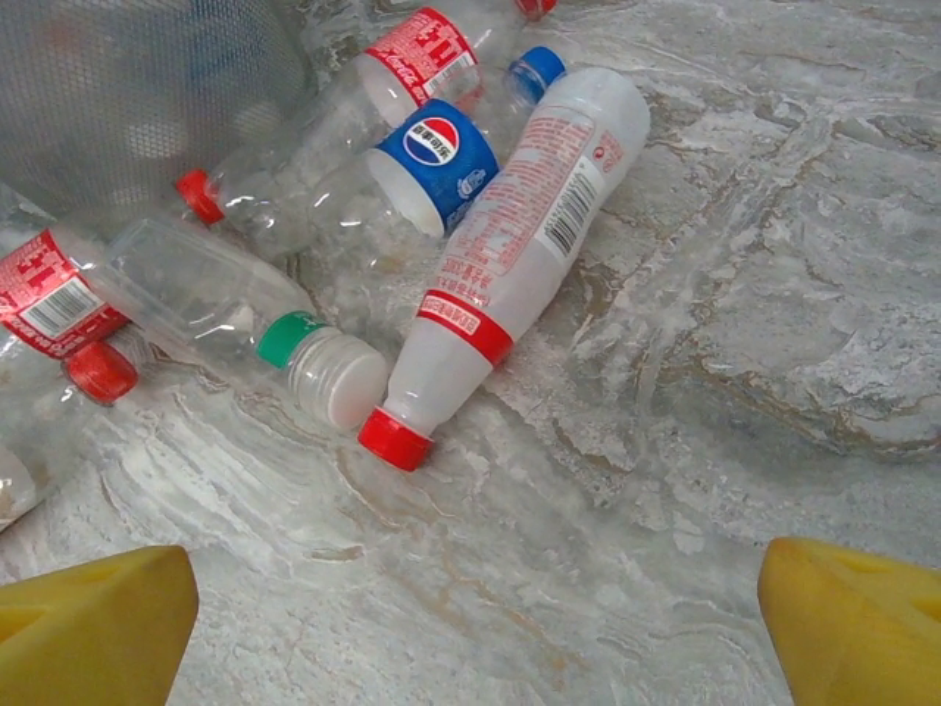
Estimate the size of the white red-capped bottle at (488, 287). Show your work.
Real size ≈ 20.1 cm
Edges: (379, 455), (625, 78)
Size in the image = √((625 - 379)² + (455 - 78)²) = 450 px
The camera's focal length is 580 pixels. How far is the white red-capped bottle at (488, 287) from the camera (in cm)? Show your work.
Depth = focal length · real size / size in the image = 580 · 20.1 / 450 = 25.9 cm
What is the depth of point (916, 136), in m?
0.285
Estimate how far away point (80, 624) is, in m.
0.068
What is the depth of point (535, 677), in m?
0.215
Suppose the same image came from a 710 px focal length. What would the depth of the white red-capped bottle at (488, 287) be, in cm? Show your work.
Depth = focal length · real size / size in the image = 710 · 20.1 / 450 = 31.7 cm
